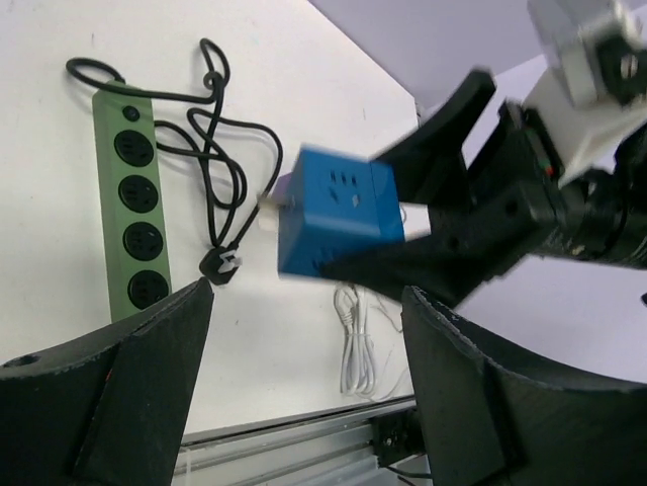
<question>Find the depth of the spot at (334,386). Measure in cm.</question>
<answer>~54.8cm</answer>
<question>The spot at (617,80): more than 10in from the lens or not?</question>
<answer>nope</answer>
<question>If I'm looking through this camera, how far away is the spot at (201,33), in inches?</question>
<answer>~19.9in</answer>
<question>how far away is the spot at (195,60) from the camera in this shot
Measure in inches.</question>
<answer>~19.2in</answer>
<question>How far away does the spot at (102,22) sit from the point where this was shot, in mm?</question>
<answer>~405mm</answer>
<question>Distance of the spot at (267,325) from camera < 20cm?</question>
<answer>nope</answer>
